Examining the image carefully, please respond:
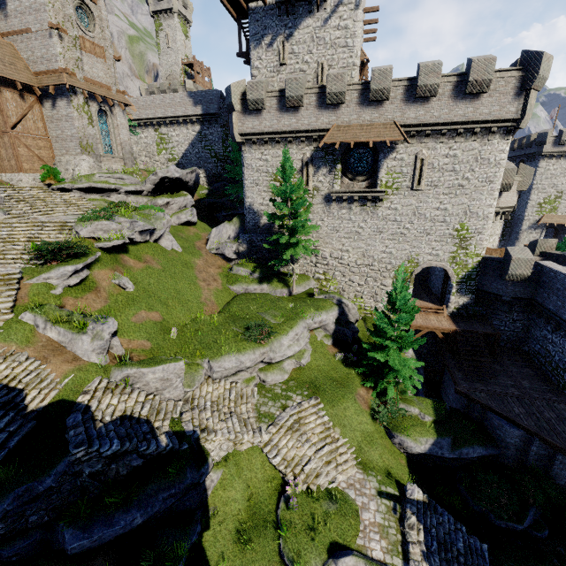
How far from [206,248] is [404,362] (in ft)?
62.9

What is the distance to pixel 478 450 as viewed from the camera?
1561 cm

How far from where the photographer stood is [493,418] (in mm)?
16250

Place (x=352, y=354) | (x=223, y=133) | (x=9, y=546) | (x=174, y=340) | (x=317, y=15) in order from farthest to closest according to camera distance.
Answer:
(x=223, y=133), (x=317, y=15), (x=352, y=354), (x=174, y=340), (x=9, y=546)

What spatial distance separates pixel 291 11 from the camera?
24.3 metres

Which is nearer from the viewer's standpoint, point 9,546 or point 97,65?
point 9,546

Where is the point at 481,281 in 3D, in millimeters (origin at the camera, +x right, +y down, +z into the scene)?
(15697, -105, 22375)

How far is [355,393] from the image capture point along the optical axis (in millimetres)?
16891

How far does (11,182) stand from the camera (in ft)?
72.6

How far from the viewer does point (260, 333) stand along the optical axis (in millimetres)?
17734

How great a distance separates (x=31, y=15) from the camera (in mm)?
21281

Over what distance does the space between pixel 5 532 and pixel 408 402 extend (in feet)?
59.3

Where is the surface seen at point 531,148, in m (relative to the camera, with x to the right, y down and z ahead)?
(39.97, -21.73, 45.59)

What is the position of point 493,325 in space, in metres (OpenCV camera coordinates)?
(16.18, 3.24, 21.80)

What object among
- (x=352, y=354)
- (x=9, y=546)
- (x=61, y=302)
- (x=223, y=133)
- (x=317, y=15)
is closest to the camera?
(x=9, y=546)

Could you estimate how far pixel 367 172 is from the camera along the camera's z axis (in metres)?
22.5

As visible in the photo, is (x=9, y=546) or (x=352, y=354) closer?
(x=9, y=546)

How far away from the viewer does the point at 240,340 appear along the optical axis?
1711 centimetres

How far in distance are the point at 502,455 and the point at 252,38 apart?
3672 centimetres

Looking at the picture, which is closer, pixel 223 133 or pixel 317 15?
pixel 317 15

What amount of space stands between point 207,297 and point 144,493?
42.4 feet

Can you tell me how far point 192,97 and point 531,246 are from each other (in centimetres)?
4007

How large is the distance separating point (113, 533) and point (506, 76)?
30.0 meters
